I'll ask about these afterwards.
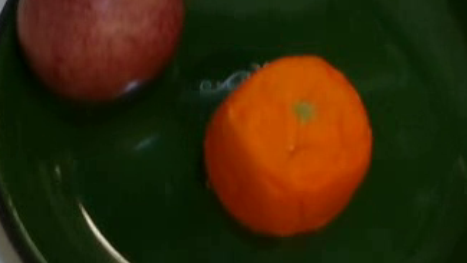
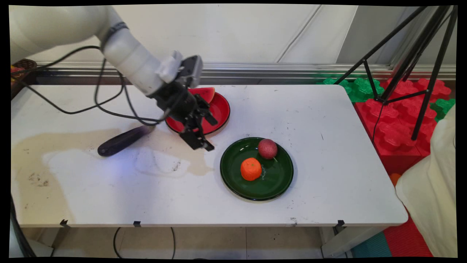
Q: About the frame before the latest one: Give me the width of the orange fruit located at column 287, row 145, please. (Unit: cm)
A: Just about 6.9 centimetres.
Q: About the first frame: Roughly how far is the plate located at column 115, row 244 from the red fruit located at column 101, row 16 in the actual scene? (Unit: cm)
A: roughly 9.1 centimetres
